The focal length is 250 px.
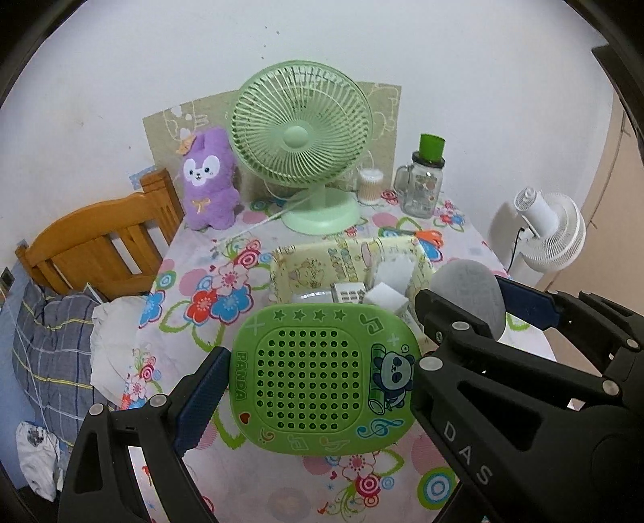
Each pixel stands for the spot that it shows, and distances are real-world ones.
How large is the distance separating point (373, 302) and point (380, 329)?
0.188 m

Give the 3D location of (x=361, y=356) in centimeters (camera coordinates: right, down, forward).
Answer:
(1.6, 3.4, 10.7)

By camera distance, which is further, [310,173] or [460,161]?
[460,161]

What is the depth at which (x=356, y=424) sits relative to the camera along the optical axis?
95 millimetres

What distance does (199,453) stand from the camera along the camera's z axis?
22.1cm

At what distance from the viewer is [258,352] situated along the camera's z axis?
10.8 cm

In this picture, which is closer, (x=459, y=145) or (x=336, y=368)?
(x=336, y=368)

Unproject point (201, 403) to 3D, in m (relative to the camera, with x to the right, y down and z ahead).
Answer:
(-0.046, 0.046, 0.077)

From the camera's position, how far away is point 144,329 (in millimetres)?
337

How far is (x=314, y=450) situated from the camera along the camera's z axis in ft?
0.300

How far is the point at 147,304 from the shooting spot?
0.373m

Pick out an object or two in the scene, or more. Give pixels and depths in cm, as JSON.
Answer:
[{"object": "green perforated plastic case", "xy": [322, 378], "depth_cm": 10.4}]

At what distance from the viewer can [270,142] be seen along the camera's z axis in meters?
0.306

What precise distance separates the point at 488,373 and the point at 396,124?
0.596 m

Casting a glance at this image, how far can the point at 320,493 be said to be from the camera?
198 mm

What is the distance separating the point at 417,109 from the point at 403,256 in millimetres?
425

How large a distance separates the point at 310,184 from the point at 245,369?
1.179 feet

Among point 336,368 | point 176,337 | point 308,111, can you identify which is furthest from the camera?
point 176,337
